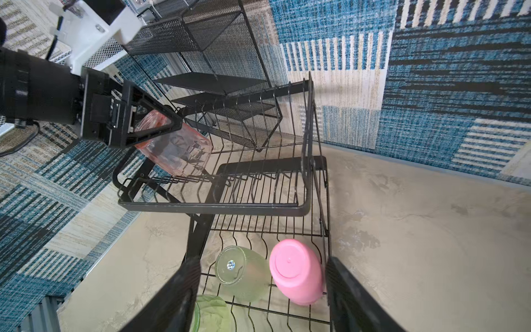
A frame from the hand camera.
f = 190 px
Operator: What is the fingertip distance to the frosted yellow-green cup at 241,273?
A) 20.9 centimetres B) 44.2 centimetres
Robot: A)
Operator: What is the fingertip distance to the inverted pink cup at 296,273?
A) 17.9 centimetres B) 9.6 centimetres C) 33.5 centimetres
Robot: A)
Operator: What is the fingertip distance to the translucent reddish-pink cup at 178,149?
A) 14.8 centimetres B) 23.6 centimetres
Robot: B)
